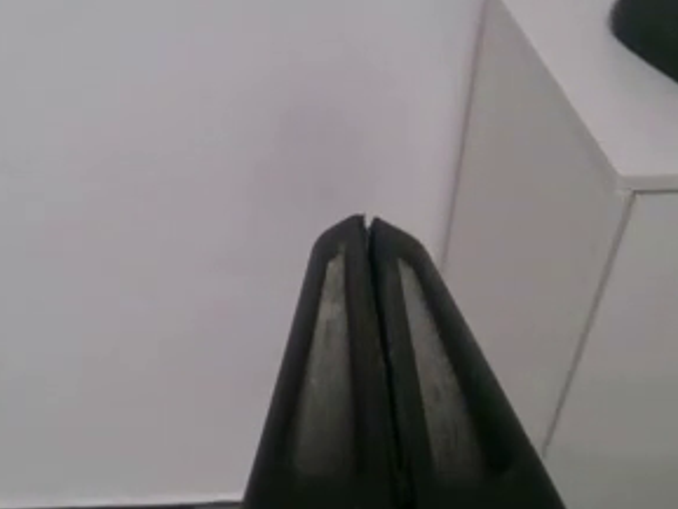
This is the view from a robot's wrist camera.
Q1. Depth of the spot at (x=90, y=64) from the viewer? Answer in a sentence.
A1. In this image, the depth of the spot at (x=90, y=64) is roughly 66.1 centimetres.

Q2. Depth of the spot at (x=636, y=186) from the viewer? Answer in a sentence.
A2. In this image, the depth of the spot at (x=636, y=186) is roughly 41.8 centimetres.

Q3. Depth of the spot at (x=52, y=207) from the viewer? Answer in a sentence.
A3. In this image, the depth of the spot at (x=52, y=207) is roughly 73.9 centimetres.

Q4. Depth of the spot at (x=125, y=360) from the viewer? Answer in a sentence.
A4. In this image, the depth of the spot at (x=125, y=360) is roughly 86.9 centimetres.

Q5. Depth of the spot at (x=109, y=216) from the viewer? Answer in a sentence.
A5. In this image, the depth of the spot at (x=109, y=216) is roughly 75.2 centimetres.

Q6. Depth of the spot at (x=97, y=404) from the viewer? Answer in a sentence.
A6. In this image, the depth of the spot at (x=97, y=404) is roughly 91.0 centimetres.

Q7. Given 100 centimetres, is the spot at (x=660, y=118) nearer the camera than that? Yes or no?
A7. yes

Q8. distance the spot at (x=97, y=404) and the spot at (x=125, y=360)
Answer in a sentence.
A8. As the crow flies, the spot at (x=97, y=404) to the spot at (x=125, y=360) is 8.7 centimetres.

